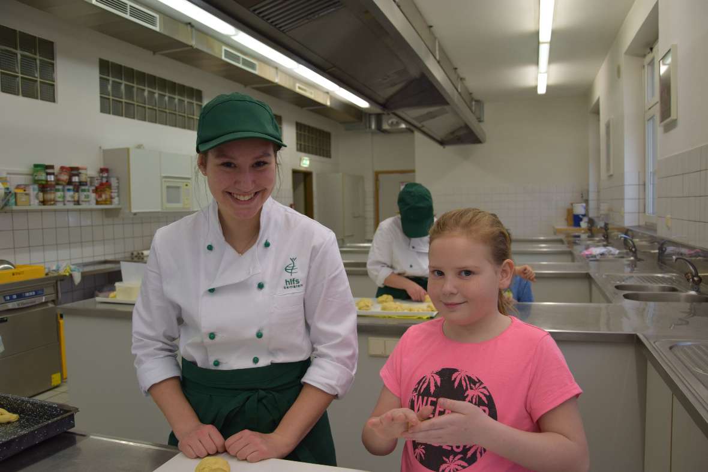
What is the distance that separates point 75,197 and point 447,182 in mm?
5641

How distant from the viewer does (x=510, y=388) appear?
106 cm

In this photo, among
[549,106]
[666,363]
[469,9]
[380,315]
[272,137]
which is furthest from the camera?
[549,106]

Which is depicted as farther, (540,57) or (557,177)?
(557,177)

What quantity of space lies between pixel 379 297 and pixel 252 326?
1533 mm

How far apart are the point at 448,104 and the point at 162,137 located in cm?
328

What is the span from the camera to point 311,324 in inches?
52.4

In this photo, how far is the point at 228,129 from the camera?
1139mm

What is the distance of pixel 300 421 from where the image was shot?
1.23 m

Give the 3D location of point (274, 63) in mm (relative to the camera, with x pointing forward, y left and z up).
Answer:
(6219, 938, 2032)

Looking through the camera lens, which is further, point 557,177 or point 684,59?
point 557,177

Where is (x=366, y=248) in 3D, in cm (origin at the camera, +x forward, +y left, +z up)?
(549, -13, -13)

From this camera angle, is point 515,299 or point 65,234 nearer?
point 515,299

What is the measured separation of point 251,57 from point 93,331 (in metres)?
3.97

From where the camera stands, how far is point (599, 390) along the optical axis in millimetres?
2008

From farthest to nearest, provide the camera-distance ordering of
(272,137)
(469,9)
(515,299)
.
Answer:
(469,9), (515,299), (272,137)

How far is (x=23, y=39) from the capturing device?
166 inches

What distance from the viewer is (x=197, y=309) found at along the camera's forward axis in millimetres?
1276

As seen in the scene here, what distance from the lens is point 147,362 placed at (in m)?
1.30

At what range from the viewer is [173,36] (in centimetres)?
471

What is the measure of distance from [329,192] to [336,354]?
755cm

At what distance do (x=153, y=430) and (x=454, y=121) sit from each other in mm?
4024

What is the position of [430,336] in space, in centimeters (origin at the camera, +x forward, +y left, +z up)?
(120, -17, -23)
